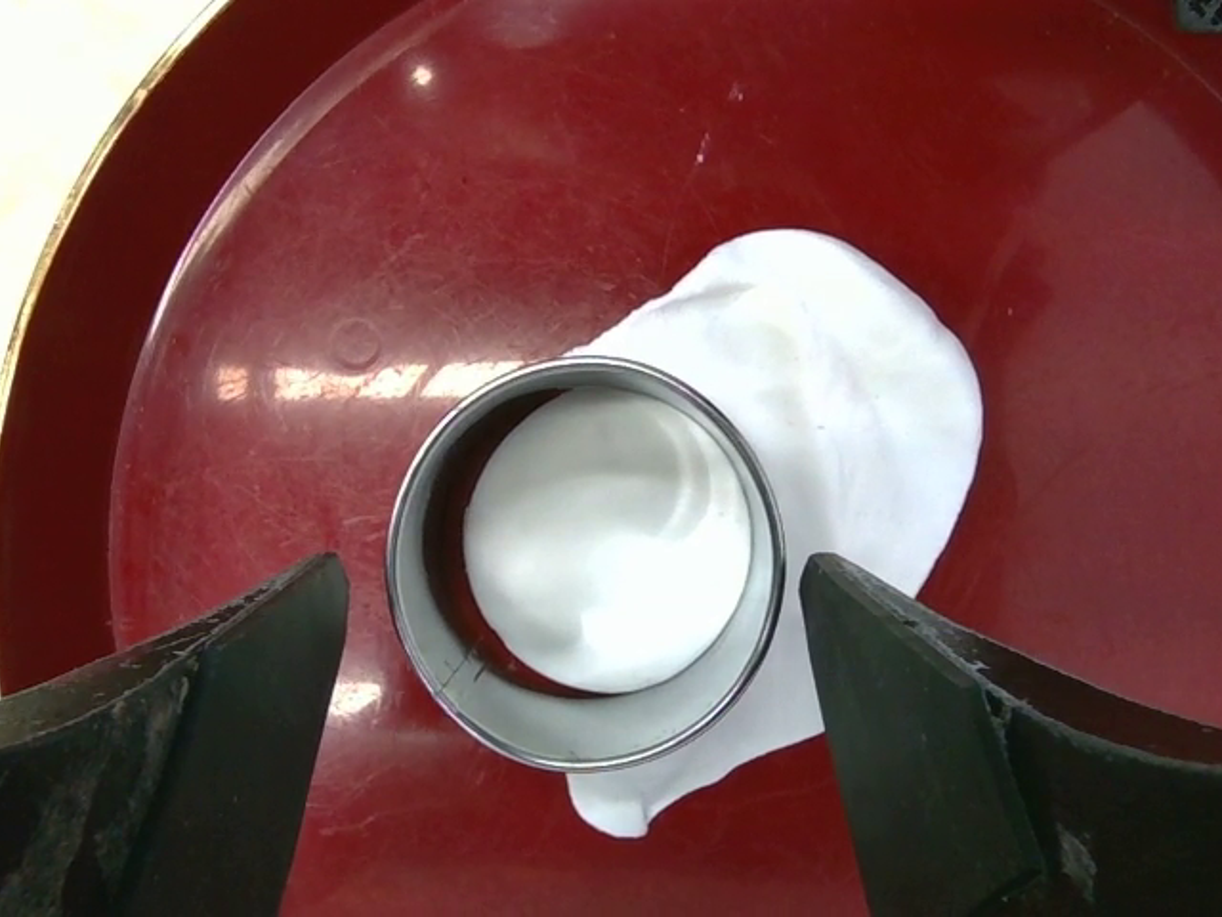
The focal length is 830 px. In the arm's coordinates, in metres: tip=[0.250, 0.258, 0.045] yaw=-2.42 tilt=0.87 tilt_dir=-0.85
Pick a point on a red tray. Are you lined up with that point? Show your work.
Red tray: pixel (401, 186)
Where the gripper would land if lowered straight down: (576, 562)
Error right in the image ≈ -0.038 m
Error up in the image ≈ 0.080 m
Image right, in the arm's axes = (cos(yaw), sin(yaw)) = (cos(-2.42), sin(-2.42)) = (-0.751, -0.661)
Image up, in the arm's axes = (-sin(yaw), cos(yaw)) = (0.661, -0.751)
Move = error right * image right + error up * image up = -0.038 * (-0.751, -0.661) + 0.080 * (0.661, -0.751) = (0.081, -0.035) m
Target = tip + move = (0.250, 0.258) + (0.081, -0.035) = (0.331, 0.223) m
Distance to move = sqrt(0.081^2 + (-0.035)^2) = 0.088 m
Lined up (within 0.02 m)? 0.088 >= 0.02, so no
